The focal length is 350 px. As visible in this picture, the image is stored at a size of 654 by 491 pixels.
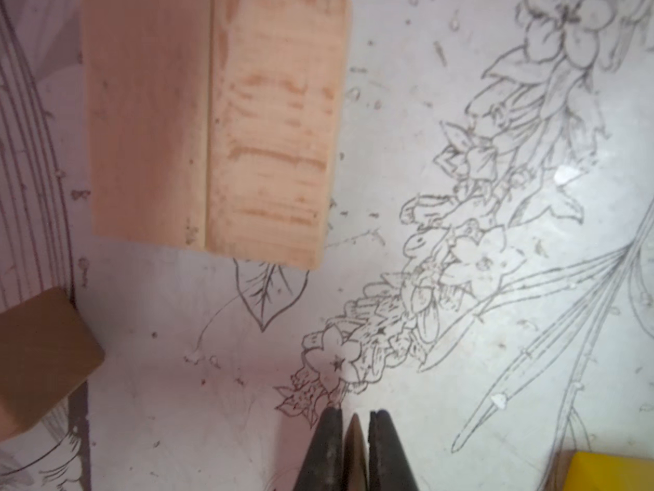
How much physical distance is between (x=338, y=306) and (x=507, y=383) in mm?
60

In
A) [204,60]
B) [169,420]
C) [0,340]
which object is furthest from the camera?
[169,420]

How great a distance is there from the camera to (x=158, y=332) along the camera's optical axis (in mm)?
120

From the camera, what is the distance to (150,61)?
0.264 ft

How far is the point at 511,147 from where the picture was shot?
8.9 centimetres

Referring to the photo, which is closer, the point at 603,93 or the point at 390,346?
the point at 603,93

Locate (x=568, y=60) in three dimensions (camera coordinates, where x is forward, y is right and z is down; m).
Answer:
(0.081, 0.061, -0.043)

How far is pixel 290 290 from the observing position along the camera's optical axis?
0.359 feet

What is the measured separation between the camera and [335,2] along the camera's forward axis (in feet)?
0.236

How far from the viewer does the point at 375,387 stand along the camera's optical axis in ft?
0.381

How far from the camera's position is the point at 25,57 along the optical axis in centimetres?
9.9

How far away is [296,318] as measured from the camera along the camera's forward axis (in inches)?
4.41

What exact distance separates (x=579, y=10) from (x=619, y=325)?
3.30 inches

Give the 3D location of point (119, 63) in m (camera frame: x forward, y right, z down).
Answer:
(0.081, -0.046, -0.038)

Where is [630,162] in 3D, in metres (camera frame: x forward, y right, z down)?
(0.086, 0.081, -0.021)

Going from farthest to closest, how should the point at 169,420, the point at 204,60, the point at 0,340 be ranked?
the point at 169,420 > the point at 0,340 > the point at 204,60

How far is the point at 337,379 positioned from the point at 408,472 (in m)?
0.047

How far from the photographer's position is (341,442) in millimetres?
85

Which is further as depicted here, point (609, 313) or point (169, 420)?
point (169, 420)

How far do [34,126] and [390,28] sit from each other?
0.331 ft

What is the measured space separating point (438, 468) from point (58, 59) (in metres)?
0.164

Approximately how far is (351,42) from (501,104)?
0.136ft
